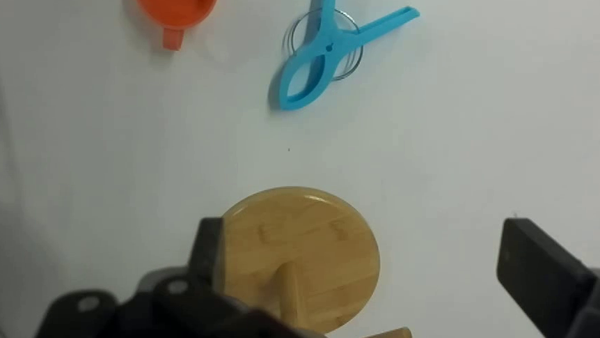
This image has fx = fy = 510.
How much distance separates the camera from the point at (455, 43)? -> Its depth is about 40.8 centimetres.
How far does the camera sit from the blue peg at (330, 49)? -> 39.1 centimetres or so.
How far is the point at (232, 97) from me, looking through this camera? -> It's roughly 41.6 centimetres from the lens.
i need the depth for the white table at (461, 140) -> 44.1 centimetres, roughly.
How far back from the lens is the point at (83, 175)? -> Looks like 43.6 centimetres.
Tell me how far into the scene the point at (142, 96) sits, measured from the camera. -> It's 41.1 centimetres away.
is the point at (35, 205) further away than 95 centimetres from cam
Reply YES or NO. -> NO.
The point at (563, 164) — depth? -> About 45.6 centimetres.
